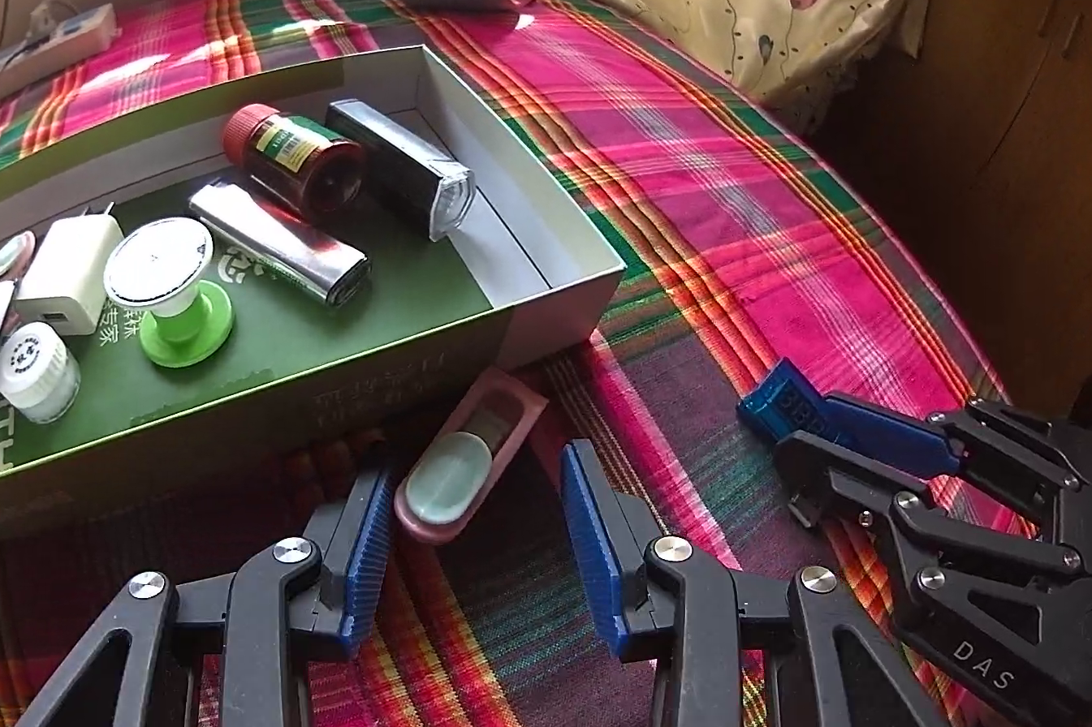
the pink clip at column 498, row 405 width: 1.7 cm
